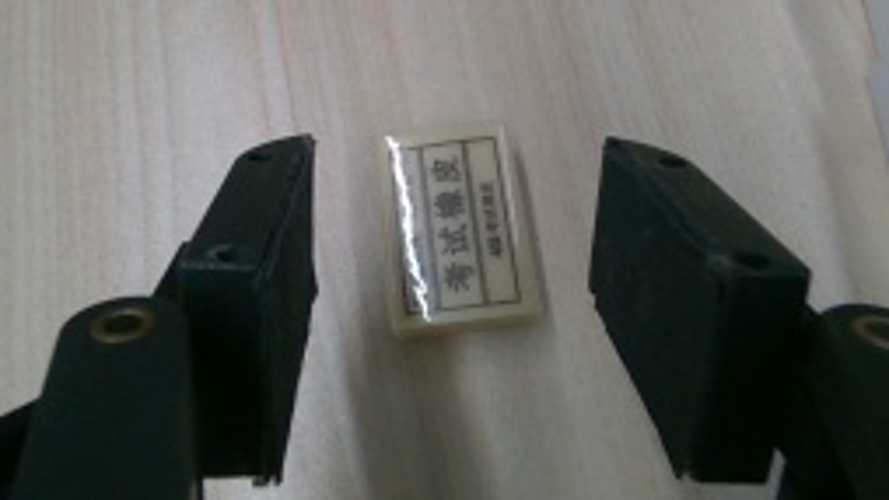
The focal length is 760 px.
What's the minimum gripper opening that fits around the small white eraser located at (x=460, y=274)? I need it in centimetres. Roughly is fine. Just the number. 2
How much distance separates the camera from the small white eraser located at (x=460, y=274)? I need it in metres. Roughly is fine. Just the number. 0.12
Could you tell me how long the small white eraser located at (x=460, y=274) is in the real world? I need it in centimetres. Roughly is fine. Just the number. 3
